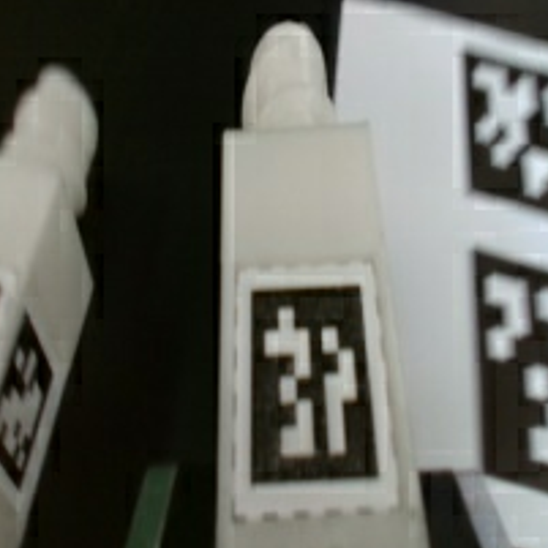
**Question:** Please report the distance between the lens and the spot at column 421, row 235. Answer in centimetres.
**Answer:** 15.7 centimetres

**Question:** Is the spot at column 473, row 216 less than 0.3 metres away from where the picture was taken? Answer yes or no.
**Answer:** Yes

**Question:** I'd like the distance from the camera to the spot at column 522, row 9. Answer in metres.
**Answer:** 0.204 metres

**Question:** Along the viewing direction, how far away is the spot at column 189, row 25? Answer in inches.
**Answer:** 7.5 inches

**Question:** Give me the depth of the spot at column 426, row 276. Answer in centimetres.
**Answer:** 15.1 centimetres

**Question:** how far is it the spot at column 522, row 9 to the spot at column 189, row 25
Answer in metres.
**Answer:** 0.157 metres

